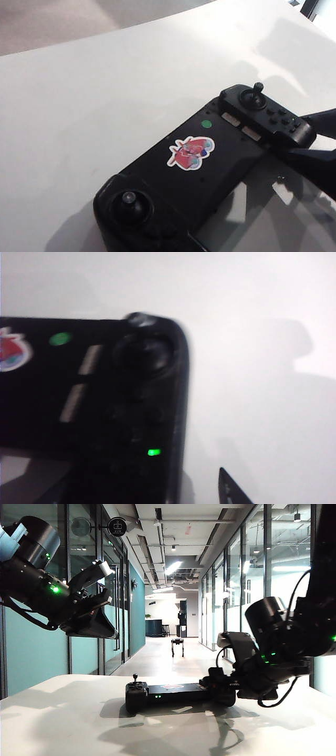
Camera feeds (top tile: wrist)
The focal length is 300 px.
Question: Find the true width of the pink sticker located at (191, 153). In m, please. A rough figure will do. Number only.
Answer: 0.04

